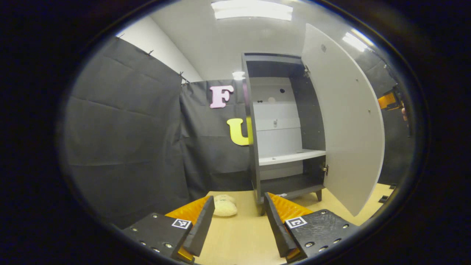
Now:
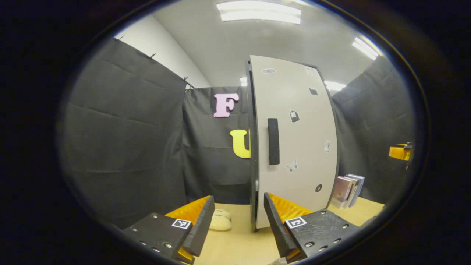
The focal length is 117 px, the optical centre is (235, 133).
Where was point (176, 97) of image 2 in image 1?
[173, 91]
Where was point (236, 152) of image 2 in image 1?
[234, 140]
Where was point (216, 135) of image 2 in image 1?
[213, 124]
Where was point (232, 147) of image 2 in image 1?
[230, 135]
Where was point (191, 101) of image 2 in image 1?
[188, 94]
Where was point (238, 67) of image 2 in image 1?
[230, 62]
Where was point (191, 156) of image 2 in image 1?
[190, 146]
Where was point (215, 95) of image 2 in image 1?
[211, 87]
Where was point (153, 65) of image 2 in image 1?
[151, 61]
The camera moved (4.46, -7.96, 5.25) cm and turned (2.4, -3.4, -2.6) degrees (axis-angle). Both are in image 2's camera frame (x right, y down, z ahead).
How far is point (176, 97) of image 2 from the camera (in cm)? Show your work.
Same point in image 1: (173, 91)
Lens distortion: too large to triangulate
Depth ~ 113.5 cm
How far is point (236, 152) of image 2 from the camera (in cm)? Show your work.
Same point in image 1: (234, 140)
Lens distortion: small
Without the rotation = (234, 140) rotated by (-2.4, 3.4, 2.6) degrees = (241, 145)
Parallax in y = 145 - 152 = -7 px, too small to triangulate
Depth ~ 112.8 cm
